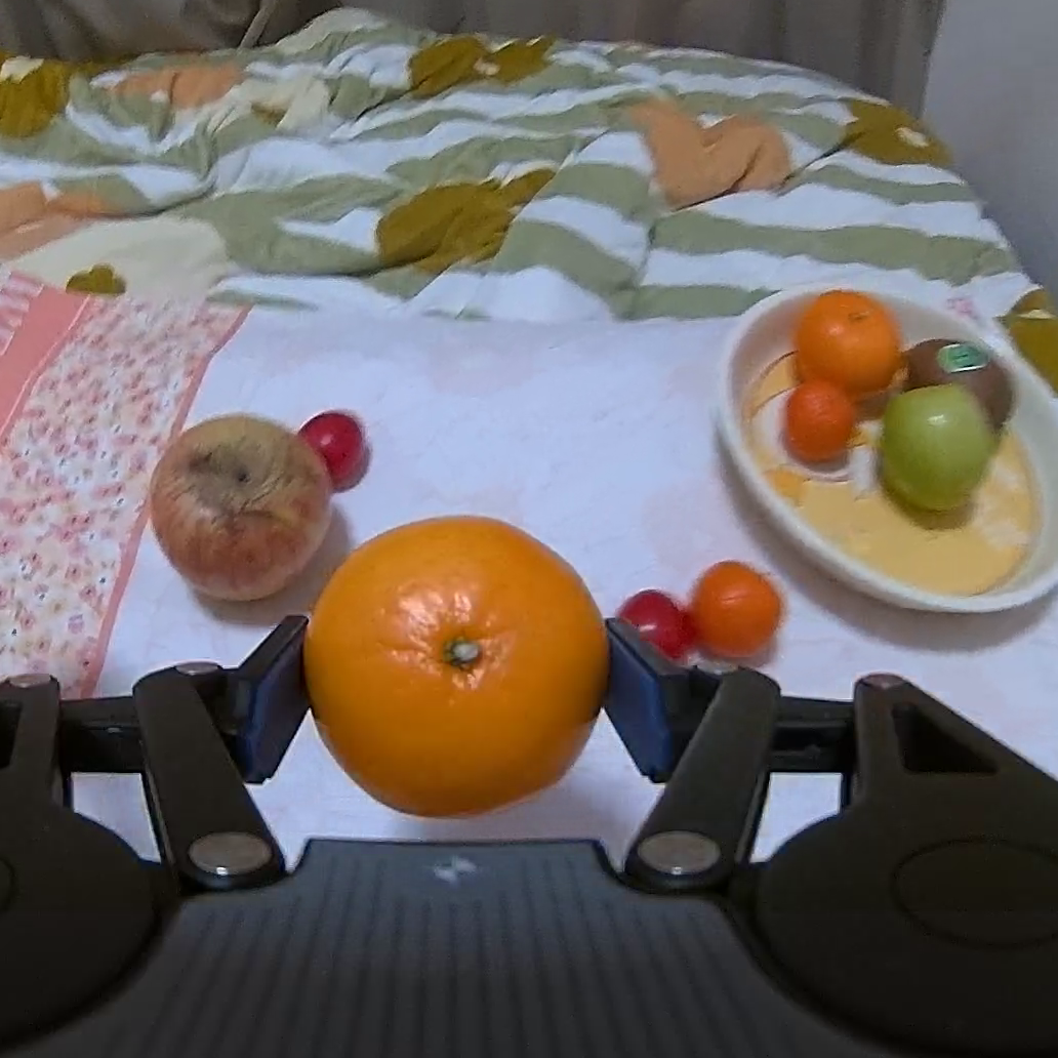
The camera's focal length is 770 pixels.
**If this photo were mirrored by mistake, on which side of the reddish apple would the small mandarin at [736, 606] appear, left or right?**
left

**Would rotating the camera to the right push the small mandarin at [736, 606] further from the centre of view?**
no

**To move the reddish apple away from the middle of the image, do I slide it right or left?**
left

